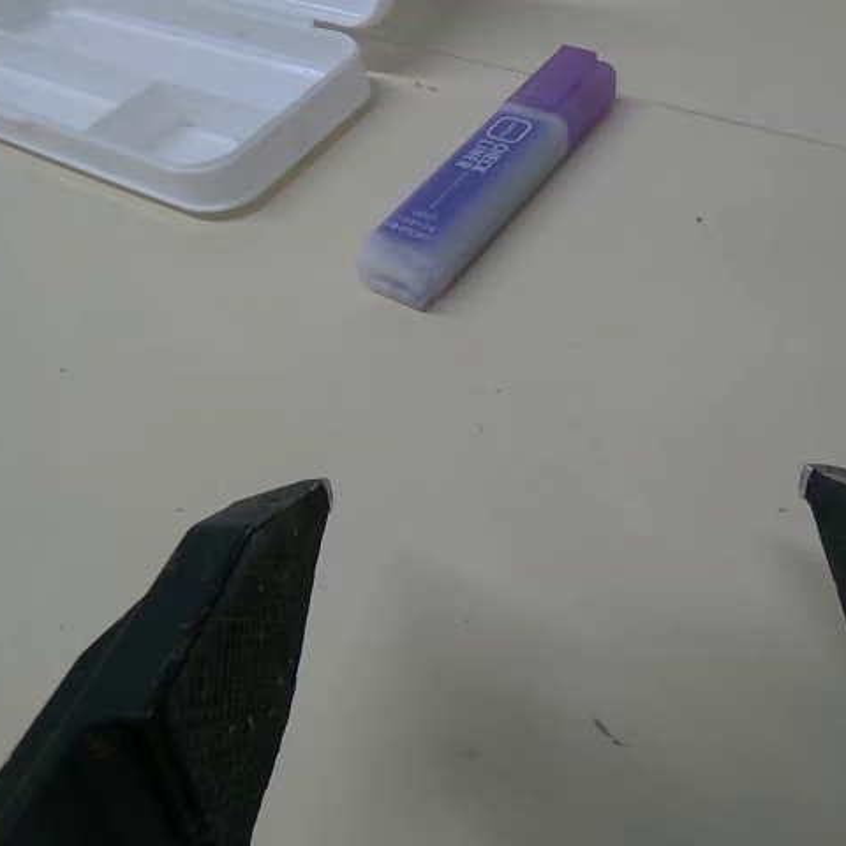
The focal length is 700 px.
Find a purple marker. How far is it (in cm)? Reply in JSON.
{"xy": [485, 171], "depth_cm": 20.5}
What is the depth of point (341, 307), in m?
0.200
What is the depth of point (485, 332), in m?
0.190
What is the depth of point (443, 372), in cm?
18.3
